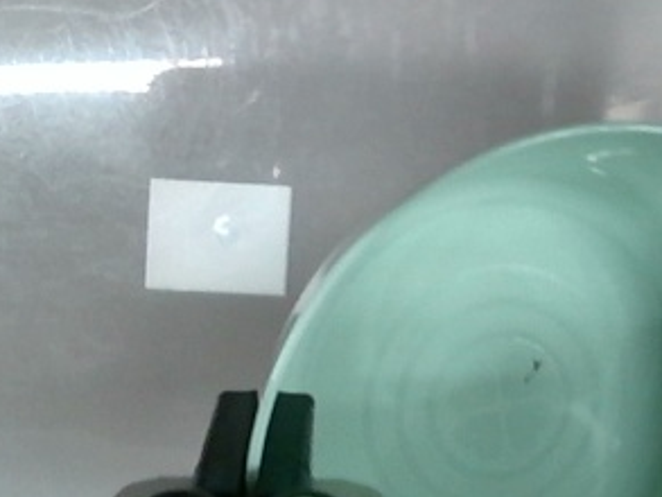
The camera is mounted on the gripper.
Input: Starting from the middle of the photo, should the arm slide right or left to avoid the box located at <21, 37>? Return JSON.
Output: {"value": "right"}
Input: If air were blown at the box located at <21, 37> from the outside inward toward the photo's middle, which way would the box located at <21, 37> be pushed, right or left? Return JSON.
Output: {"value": "right"}
